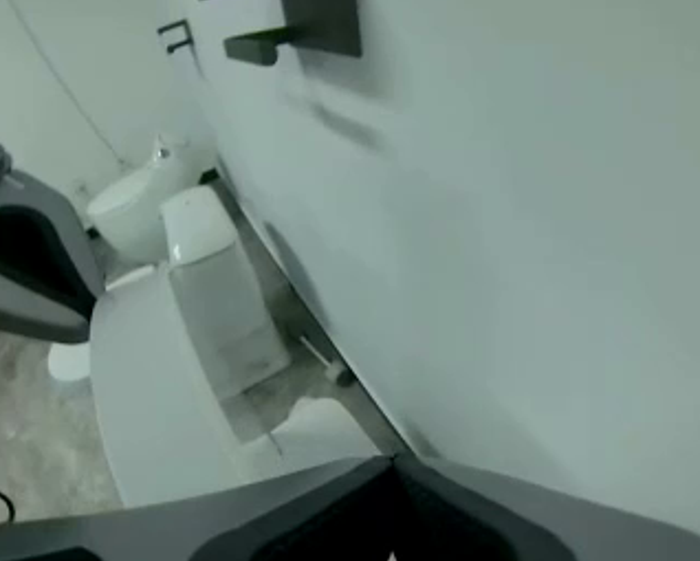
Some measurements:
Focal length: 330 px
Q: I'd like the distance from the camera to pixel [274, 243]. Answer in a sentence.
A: Relative to the camera, pixel [274, 243] sits at a depth of 52.8 inches.
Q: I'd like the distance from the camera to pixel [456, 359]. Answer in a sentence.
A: Relative to the camera, pixel [456, 359] sits at a depth of 14.6 inches.
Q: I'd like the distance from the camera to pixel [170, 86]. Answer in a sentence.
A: Relative to the camera, pixel [170, 86] sits at a depth of 72.3 inches.
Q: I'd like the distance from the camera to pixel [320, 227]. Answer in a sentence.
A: Relative to the camera, pixel [320, 227] sits at a depth of 24.4 inches.
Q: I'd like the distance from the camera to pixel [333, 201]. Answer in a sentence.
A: Relative to the camera, pixel [333, 201] sits at a depth of 19.3 inches.
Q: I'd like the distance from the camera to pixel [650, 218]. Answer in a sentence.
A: Relative to the camera, pixel [650, 218] sits at a depth of 4.5 inches.
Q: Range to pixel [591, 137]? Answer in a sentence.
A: The distance between the lens and pixel [591, 137] is 5.0 inches.
